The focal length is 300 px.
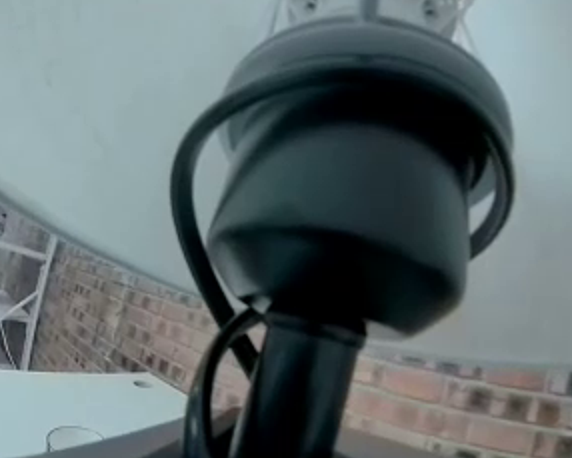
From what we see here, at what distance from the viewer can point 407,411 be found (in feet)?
1.735

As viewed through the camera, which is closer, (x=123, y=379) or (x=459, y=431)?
(x=459, y=431)

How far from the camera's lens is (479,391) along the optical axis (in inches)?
18.99

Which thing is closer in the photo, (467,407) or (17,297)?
(467,407)

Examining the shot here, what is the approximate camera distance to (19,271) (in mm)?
1844

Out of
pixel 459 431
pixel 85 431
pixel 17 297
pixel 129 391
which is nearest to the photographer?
pixel 85 431

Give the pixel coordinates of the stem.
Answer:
[291, 385]

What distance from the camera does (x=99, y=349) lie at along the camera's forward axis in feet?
3.489

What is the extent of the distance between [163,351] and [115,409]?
0.336 metres

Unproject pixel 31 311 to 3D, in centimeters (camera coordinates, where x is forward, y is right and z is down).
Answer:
(143.4, -157.5, 49.1)

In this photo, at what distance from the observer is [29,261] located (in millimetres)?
1763

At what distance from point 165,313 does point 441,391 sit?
2.718ft

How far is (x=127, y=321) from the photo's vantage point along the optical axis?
1022 mm

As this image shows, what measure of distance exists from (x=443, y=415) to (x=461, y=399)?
46 mm

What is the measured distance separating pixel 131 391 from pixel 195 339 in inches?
9.44

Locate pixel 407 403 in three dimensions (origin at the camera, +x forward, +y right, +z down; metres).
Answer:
(0.535, 0.251, 0.341)

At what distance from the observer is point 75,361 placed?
1131 millimetres

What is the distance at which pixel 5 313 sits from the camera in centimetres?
131.9
